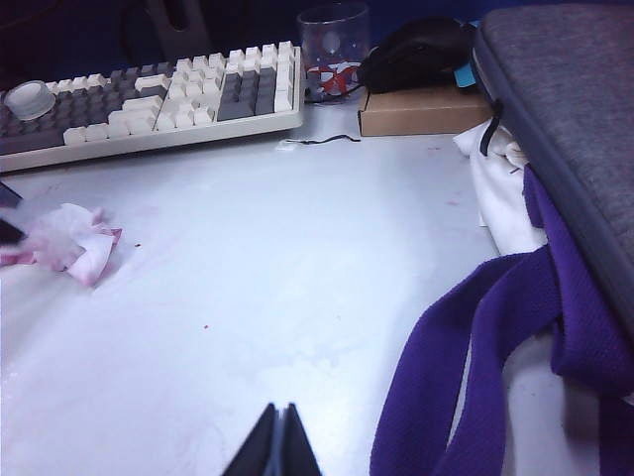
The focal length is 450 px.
The camera's distance to the surface at [595, 236] comes out to 19.8 centimeters.
The camera's distance to the surface at [529, 64] comes out to 29.4 centimeters.
The camera's distance to the surface at [324, 409] comes out to 23.6 centimeters.
The camera's distance to the surface at [186, 451] comes out to 22.8 centimeters.
The camera's distance to the surface at [183, 324] comes out to 29.5 centimeters.
The camera's distance to the surface at [348, 138] comes out to 46.4 centimeters.
